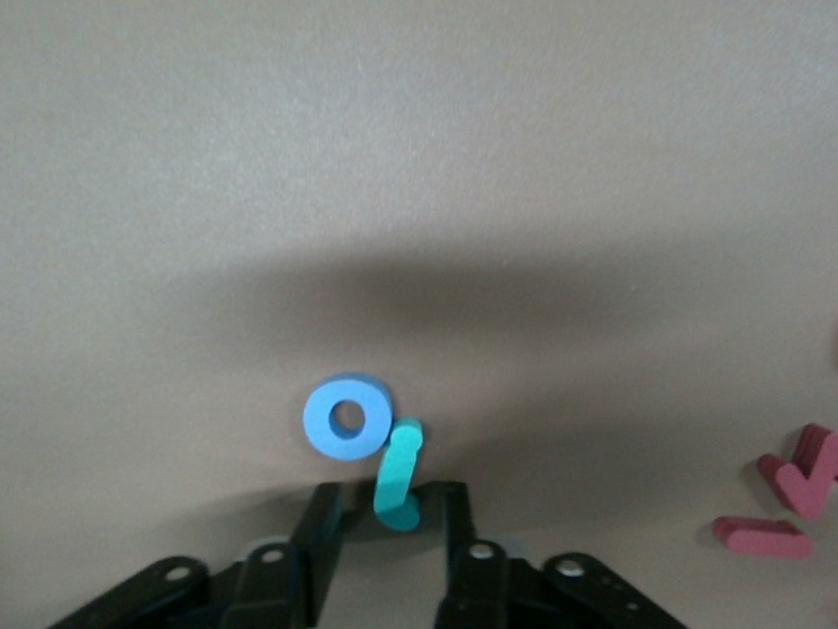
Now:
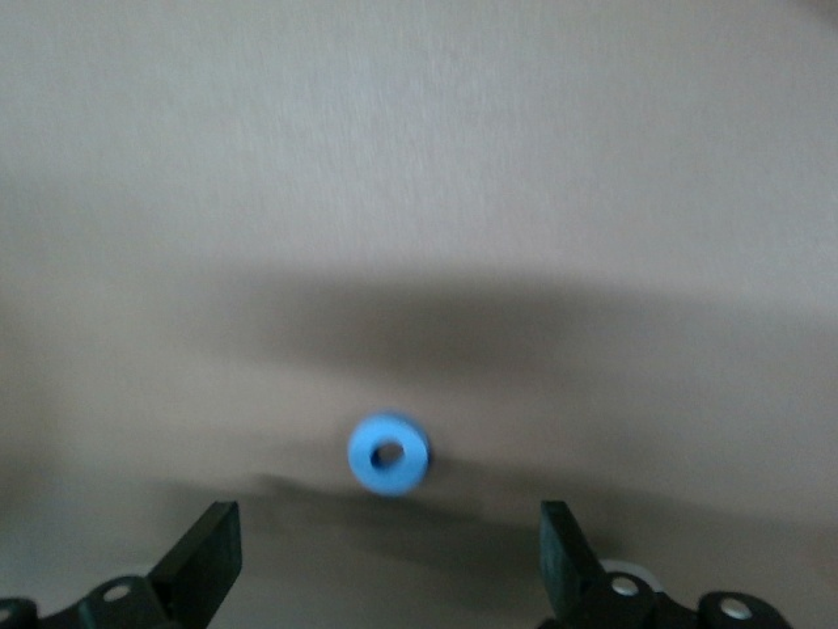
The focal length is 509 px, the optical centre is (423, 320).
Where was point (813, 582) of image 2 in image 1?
[814, 360]
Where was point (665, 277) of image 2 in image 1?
[521, 103]
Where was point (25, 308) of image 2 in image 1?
out of view
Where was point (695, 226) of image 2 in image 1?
[528, 35]
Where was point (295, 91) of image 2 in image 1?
[48, 67]
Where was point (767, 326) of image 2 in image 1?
[651, 111]
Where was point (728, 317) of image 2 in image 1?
[606, 119]
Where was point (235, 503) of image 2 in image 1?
on the gripper
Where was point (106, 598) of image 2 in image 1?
on the gripper
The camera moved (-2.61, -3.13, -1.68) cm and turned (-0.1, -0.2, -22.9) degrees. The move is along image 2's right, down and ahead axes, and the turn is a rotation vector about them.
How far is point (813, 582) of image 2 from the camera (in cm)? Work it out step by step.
In image 1: (814, 360)
Lens distortion: small
Without the rotation = (814, 360) rotated by (0.1, 0.2, 22.9) degrees = (770, 509)
Shift in y = 509 - 582 = -73 px
Pixels from centre = 509 - 320 = 189 px
Depth = (focal length * move down - pixels from centre * move ahead) / shift = (509 * (-3.13) - 189 * (-1.68)) / (-73) = (-1593.17 - (-317.52)) / (-73) = -1275.65 / (-73) = 17.5 cm
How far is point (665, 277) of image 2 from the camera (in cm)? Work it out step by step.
In image 1: (521, 103)
Lens distortion: small
Without the rotation = (521, 103) rotated by (0.1, 0.2, 22.9) degrees = (600, 157)
Shift in y = 157 - 277 = -120 px
Pixels from centre = 157 - 320 = -163 px
Depth = (focal length * move down - pixels from centre * move ahead) / shift = (509 * (-3.13) - (-163) * (-1.68)) / (-120) = (-1593.17 - 273.84) / (-120) = -1867.01 / (-120) = 15.6 cm
